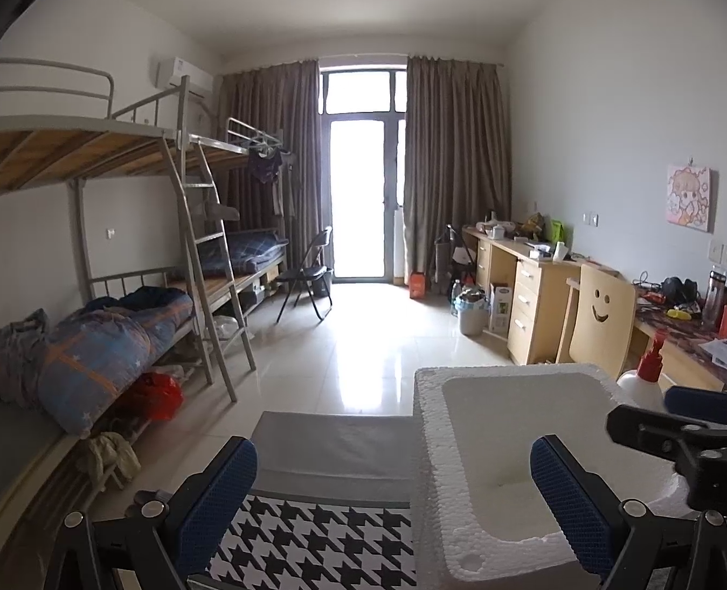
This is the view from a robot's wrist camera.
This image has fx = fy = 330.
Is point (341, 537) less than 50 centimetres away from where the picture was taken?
Yep

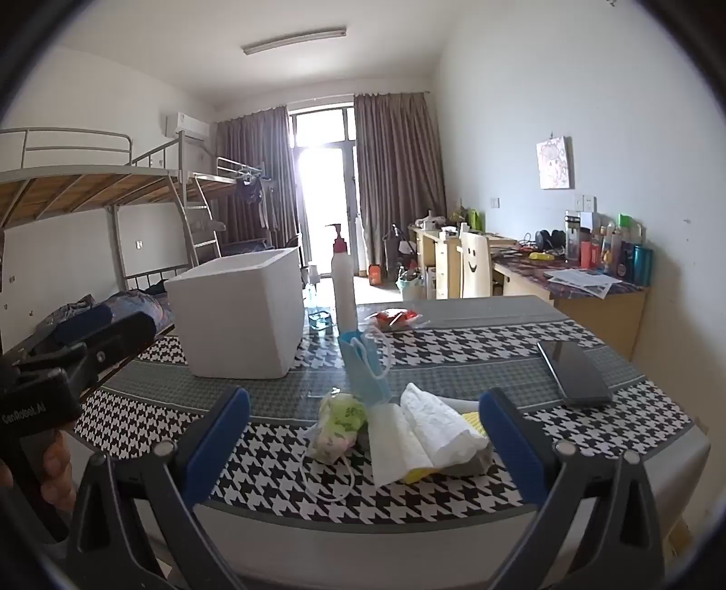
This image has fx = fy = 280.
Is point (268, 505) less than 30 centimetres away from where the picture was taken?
Yep

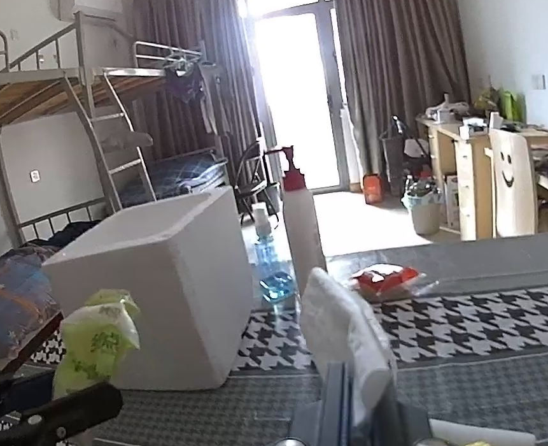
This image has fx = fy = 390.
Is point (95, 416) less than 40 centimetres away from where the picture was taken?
Yep

